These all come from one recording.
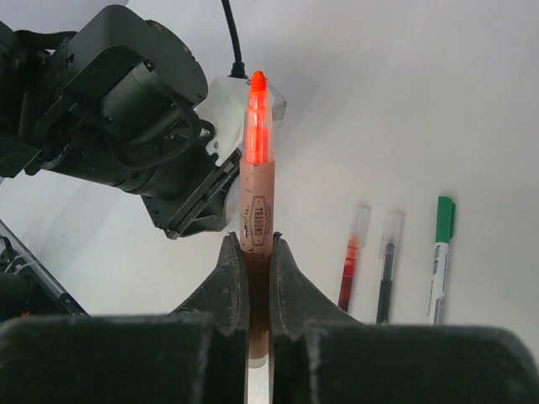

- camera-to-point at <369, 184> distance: 357 mm.
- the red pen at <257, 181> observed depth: 110 mm.
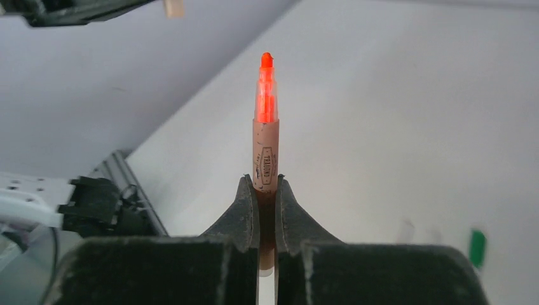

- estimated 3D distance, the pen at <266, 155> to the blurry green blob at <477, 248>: 311 mm.
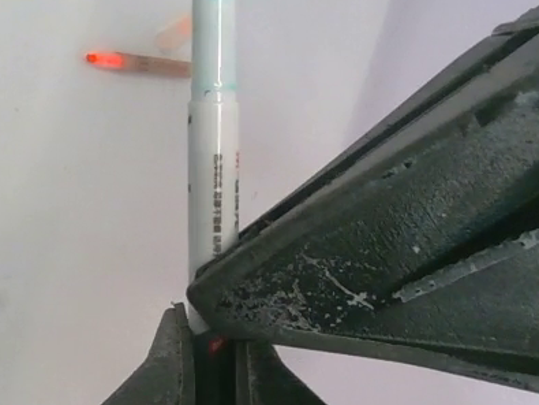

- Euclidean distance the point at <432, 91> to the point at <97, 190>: 290 mm.
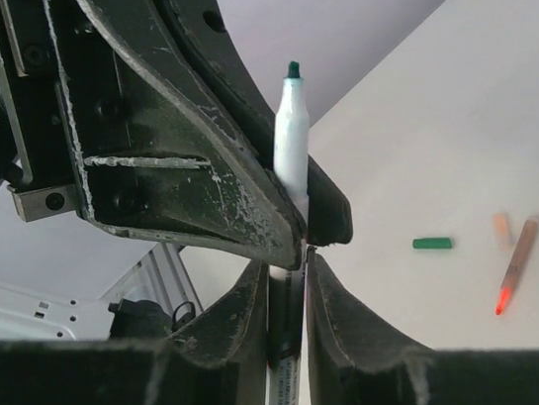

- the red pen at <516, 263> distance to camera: 386 mm.
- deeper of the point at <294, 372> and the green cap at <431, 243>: The green cap at <431, 243>.
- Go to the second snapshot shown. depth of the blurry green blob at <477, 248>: 298 mm.
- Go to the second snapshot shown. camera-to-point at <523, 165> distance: 331 mm.
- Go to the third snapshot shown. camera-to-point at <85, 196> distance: 366 mm.
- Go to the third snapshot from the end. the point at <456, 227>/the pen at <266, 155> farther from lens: The point at <456, 227>.
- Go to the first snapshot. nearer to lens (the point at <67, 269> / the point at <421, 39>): The point at <421, 39>.
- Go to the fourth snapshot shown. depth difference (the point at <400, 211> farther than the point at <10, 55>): 377 mm.
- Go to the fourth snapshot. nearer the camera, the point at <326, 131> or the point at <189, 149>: The point at <189, 149>.
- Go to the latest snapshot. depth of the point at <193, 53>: 124 mm.
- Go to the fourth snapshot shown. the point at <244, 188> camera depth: 110 mm.
